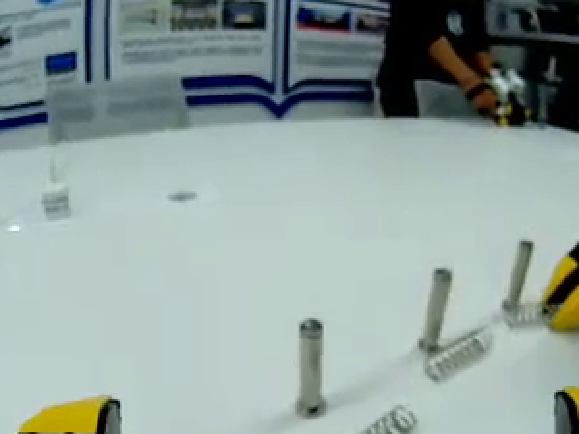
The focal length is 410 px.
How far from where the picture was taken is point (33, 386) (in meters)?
0.206

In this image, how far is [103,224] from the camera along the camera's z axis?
0.449 m

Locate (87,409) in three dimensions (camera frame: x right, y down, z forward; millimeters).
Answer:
(-53, 49, 88)

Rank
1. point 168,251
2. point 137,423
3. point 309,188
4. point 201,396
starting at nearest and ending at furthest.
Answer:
point 137,423 < point 201,396 < point 168,251 < point 309,188

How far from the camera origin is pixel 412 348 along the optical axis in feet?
0.835

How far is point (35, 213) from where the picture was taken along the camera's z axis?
479mm

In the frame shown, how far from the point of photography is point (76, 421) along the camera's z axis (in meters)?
0.081

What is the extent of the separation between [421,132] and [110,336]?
1.017m

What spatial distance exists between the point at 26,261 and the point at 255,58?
2.103m

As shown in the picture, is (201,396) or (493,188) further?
(493,188)

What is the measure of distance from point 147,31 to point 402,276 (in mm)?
2068

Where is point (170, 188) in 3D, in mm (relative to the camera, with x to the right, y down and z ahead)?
(-173, -41, 578)

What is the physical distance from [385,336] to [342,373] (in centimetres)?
4.9

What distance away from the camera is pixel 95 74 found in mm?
1887

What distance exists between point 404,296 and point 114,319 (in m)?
0.227

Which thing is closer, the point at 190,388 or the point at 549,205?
the point at 190,388

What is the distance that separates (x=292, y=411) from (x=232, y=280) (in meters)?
0.152

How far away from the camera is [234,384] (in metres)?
0.227

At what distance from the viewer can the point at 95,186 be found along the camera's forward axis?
58.9 centimetres

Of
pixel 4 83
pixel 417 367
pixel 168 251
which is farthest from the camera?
pixel 4 83

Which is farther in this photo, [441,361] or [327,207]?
[327,207]

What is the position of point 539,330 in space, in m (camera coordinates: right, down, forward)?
(0.186, 0.088, 0.257)

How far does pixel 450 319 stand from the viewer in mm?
281
